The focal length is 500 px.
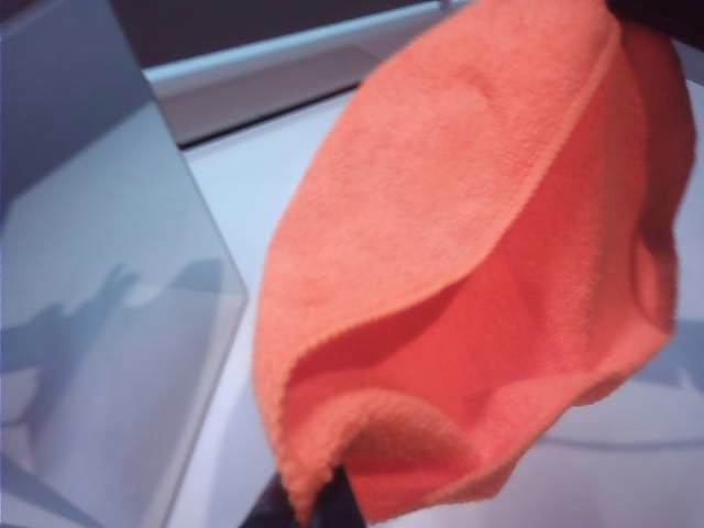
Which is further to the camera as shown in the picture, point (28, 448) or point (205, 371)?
point (205, 371)

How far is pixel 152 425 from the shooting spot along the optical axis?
0.264 metres

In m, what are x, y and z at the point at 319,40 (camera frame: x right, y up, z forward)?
(-0.064, 0.342, 0.762)

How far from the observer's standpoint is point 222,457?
30.9 cm

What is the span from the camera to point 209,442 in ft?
1.046

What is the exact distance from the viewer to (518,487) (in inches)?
12.54

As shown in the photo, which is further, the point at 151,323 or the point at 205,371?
the point at 205,371

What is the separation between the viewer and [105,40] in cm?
24.2

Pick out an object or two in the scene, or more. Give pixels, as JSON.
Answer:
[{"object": "cloth", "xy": [484, 254]}, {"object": "mirror", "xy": [98, 331]}]

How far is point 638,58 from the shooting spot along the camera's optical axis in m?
0.189

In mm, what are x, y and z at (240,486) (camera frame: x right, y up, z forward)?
(-72, -132, 299)

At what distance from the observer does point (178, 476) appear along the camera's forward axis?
0.298m

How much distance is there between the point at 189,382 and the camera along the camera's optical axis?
29.9 centimetres

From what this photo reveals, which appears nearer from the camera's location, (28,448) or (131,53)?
(28,448)

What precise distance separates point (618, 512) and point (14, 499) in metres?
0.327

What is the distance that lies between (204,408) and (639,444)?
11.77 inches

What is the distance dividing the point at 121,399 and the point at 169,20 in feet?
1.585

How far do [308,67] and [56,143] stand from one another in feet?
1.776
